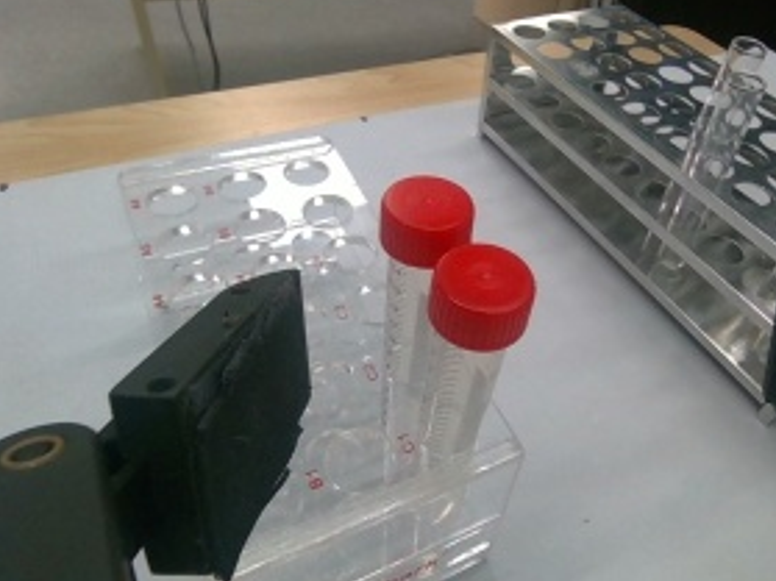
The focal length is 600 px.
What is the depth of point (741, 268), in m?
0.251
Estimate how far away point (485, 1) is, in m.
2.217
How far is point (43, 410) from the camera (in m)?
0.224
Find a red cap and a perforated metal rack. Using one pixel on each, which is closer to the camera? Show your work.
Red cap: at (482, 284), depth ≈ 11.7 cm
Perforated metal rack: at (596, 93), depth ≈ 30.0 cm
Comparison: 11.7 < 30.0
Closer: red cap
